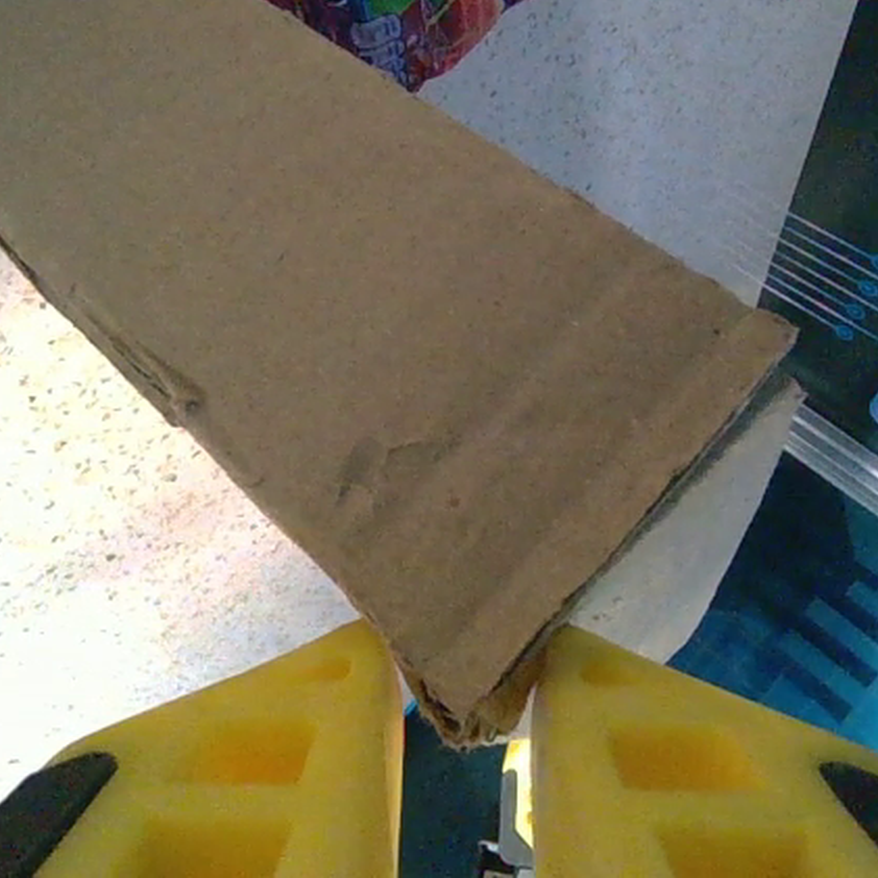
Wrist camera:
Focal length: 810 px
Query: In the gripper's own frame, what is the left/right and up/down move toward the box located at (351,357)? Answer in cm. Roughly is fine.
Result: left 1 centimetre and up 3 centimetres
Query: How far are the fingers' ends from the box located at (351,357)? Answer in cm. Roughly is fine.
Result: 4 centimetres
